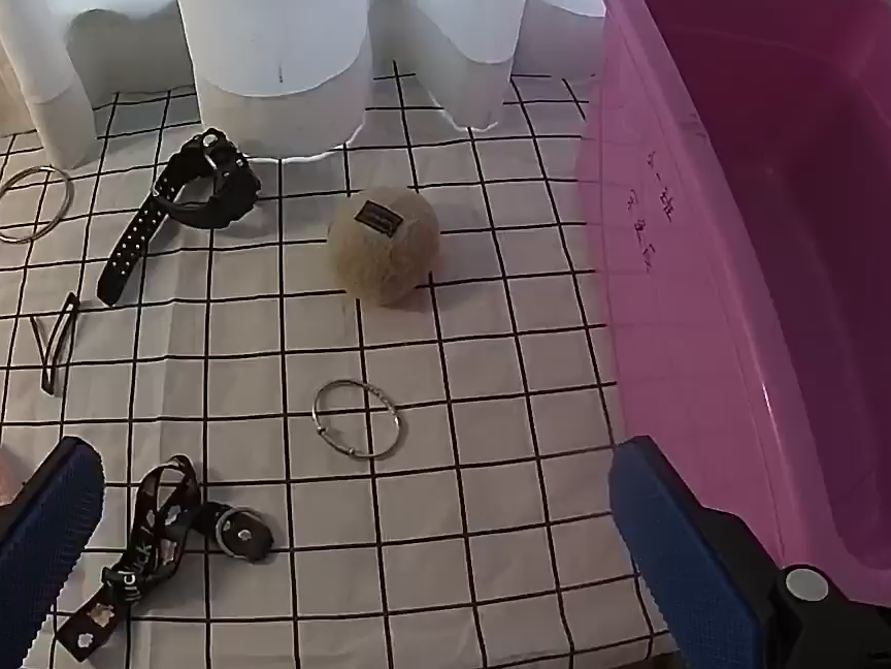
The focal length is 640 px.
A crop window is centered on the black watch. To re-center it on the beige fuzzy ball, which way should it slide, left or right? right
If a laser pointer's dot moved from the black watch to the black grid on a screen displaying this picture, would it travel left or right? right
